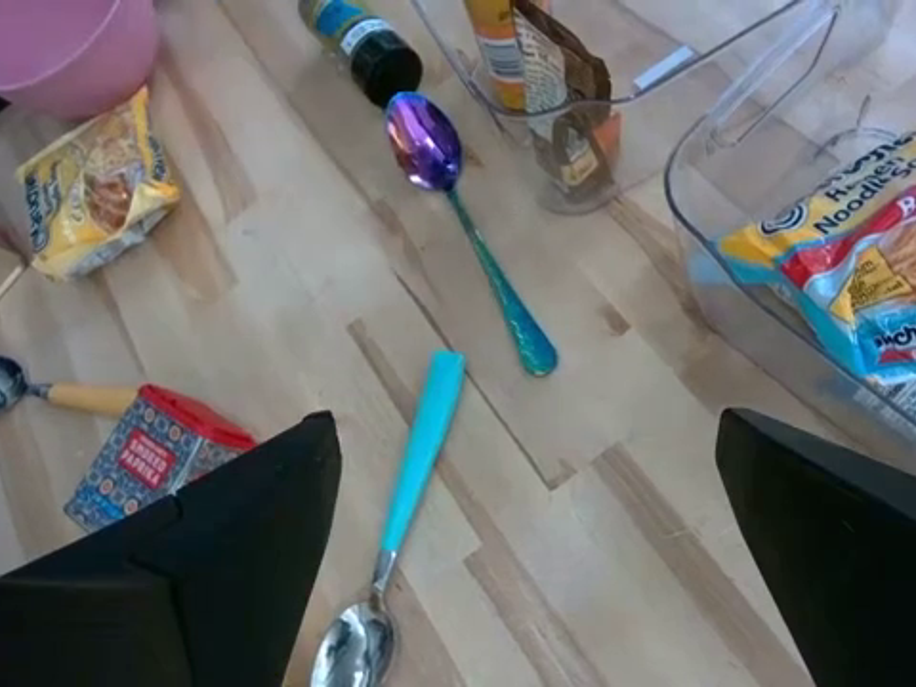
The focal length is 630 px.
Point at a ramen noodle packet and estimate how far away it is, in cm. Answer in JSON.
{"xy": [100, 189], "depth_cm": 42.3}
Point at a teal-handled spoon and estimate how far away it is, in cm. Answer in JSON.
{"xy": [422, 134], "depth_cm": 38.3}
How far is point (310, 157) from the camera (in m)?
0.44
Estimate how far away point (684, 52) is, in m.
0.38
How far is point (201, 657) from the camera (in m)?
0.06
